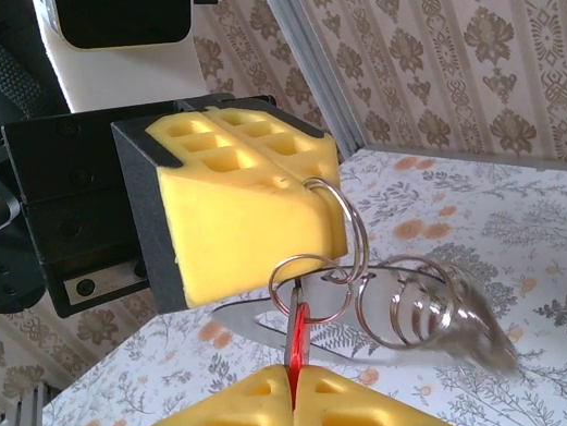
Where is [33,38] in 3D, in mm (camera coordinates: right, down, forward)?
(-108, -75, 184)

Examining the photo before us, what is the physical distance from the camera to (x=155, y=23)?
0.137 meters

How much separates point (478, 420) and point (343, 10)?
2.047 feet

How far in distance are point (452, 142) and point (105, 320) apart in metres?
0.665

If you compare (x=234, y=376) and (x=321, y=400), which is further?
(x=234, y=376)

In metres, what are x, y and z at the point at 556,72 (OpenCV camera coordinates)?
(0.315, -0.162, 0.487)

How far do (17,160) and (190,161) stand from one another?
6.0cm

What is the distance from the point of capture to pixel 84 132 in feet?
0.430

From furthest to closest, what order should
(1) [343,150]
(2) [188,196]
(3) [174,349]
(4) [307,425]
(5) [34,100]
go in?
1. (1) [343,150]
2. (3) [174,349]
3. (5) [34,100]
4. (2) [188,196]
5. (4) [307,425]

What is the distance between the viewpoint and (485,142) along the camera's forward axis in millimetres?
636

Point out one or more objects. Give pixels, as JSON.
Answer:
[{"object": "larger wire ring", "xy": [341, 221]}, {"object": "small wire ring", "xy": [311, 283]}]

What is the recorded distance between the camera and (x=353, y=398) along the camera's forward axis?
0.074 metres

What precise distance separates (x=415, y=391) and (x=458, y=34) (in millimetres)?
450

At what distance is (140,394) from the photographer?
0.553 meters

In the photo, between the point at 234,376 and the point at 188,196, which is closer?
the point at 188,196

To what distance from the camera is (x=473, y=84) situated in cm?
58.8

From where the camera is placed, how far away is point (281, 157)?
0.343 ft

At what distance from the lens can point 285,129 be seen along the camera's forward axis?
0.122 meters
